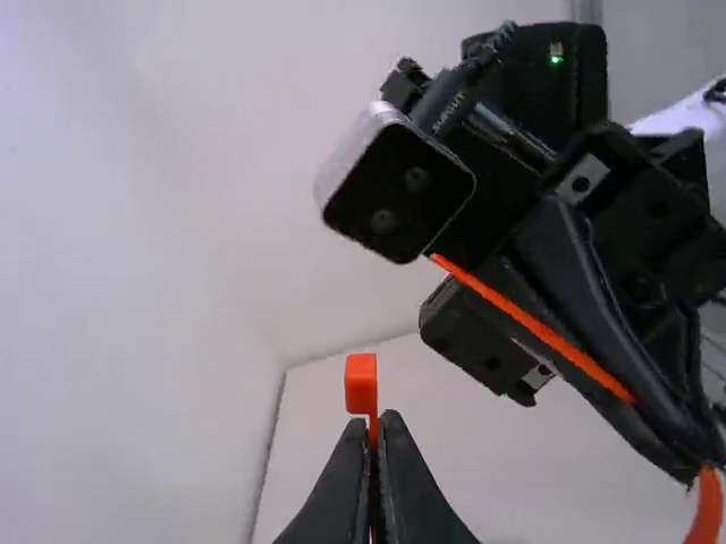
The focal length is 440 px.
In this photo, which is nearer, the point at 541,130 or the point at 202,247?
the point at 541,130

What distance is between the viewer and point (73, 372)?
463 mm

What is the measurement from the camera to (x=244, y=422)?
80.4cm

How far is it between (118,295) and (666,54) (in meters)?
1.01

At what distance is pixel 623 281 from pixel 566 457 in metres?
0.58

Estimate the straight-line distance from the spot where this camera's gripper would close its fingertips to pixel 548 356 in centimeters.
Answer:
5.5

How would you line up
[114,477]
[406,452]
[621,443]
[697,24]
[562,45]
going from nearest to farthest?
[406,452]
[562,45]
[114,477]
[621,443]
[697,24]

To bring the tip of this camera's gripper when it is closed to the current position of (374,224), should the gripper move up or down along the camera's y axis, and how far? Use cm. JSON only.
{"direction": "up", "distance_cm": 5.2}

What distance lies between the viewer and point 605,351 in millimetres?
107

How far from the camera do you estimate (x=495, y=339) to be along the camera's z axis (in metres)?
0.17

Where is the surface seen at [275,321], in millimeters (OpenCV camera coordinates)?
(-228, 105, 1034)

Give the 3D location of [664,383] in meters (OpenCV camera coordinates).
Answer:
(0.066, 0.024, 0.099)

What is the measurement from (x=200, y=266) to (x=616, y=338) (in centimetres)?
81.2

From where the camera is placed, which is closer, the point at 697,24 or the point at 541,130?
the point at 541,130

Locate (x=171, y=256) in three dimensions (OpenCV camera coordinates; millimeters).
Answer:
(-333, -32, 732)

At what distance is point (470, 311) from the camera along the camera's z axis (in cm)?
16.3

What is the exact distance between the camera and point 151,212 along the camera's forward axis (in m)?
0.71

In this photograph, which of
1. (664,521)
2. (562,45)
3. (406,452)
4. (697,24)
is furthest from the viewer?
(697,24)

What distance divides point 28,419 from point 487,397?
65.0cm

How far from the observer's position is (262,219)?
93.0cm

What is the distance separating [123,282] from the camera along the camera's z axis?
588 mm

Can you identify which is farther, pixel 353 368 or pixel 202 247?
pixel 202 247

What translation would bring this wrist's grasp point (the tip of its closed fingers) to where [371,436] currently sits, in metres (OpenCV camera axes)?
(-0.001, -0.003, -0.009)

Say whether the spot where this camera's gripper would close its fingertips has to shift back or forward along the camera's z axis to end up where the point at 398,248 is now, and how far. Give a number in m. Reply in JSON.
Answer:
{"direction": "forward", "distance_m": 0.063}

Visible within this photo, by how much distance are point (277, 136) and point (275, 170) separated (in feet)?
0.22

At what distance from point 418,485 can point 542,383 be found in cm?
13.4

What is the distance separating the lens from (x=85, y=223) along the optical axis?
55.1cm
